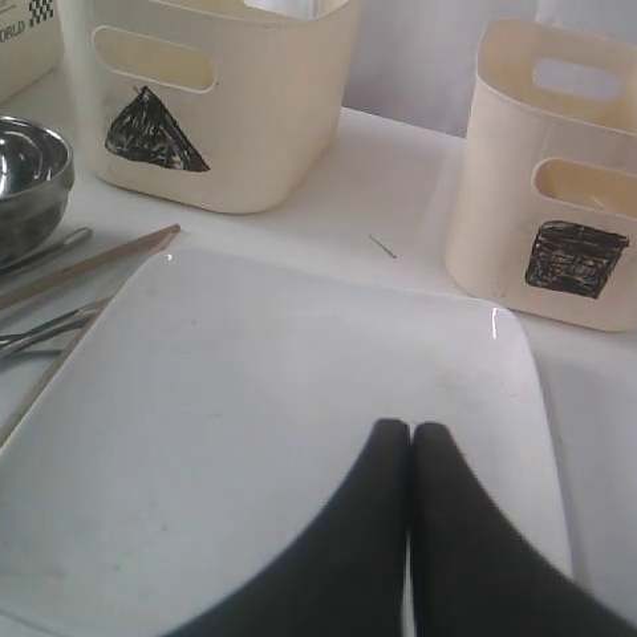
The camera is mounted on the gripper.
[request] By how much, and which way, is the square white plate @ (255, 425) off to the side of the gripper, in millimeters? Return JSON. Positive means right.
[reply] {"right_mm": -63}
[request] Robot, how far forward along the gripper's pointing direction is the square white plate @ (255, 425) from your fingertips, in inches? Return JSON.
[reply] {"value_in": 5.4}
